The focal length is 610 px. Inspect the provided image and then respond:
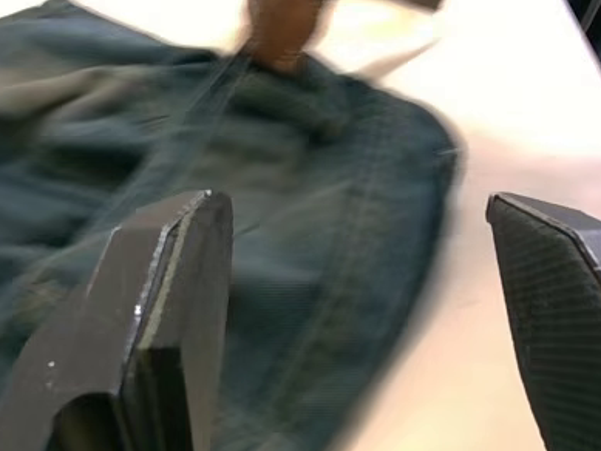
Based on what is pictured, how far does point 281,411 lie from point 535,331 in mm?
126

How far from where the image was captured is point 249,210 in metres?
0.257

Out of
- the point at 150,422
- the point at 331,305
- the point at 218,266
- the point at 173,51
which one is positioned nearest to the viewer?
the point at 150,422

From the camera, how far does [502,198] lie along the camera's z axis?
9.7 cm

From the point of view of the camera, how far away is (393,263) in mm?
245

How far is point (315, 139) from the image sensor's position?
300mm

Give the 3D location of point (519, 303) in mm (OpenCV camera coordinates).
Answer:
(32, 11, 88)

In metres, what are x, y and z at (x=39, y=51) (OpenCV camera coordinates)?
(-0.169, -0.113, 0.391)

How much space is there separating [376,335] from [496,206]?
0.418ft

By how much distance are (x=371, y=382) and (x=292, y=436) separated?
3.6 centimetres

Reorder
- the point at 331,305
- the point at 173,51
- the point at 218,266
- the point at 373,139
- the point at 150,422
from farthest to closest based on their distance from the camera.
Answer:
the point at 173,51, the point at 373,139, the point at 331,305, the point at 218,266, the point at 150,422

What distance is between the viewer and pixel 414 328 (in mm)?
245

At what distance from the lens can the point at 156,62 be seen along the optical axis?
38.2 cm

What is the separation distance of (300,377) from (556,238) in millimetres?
140

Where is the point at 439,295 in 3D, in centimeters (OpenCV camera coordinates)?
(5.9, 3.0, 26.1)

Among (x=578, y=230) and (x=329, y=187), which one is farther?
(x=329, y=187)

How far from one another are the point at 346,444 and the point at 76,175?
17.4cm

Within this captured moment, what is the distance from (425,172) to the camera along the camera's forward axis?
288mm

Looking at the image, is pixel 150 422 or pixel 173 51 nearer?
pixel 150 422

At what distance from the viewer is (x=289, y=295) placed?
0.733ft

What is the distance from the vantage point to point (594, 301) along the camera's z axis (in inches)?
2.59

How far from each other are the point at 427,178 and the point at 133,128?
149mm
